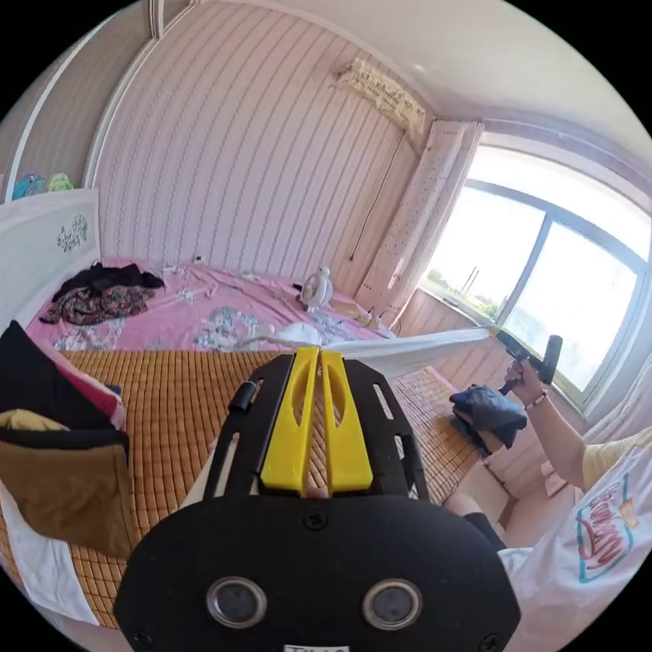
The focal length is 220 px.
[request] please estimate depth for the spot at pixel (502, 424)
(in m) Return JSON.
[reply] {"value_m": 0.72}
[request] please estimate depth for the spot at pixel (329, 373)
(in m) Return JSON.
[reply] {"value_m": 0.10}
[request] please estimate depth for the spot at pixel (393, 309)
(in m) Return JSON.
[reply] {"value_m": 2.10}
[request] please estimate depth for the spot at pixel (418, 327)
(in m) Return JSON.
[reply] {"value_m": 2.07}
